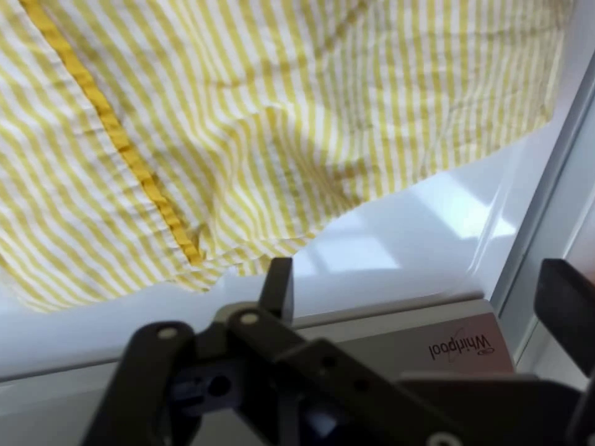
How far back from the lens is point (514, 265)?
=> ~467 mm
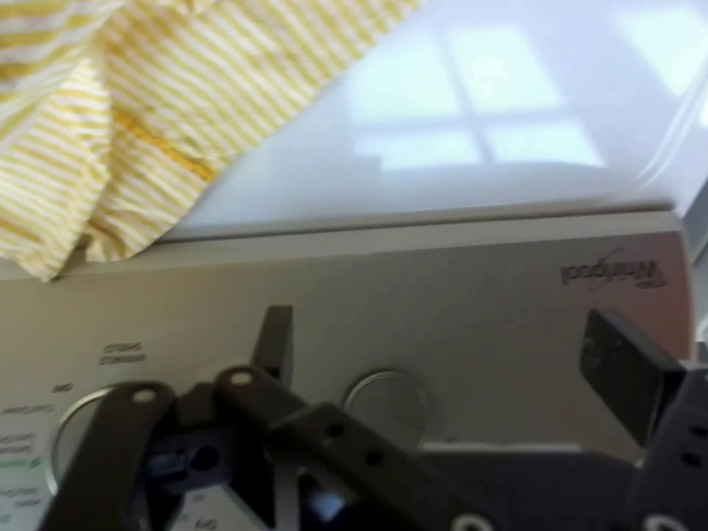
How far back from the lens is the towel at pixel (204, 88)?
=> ~250 mm
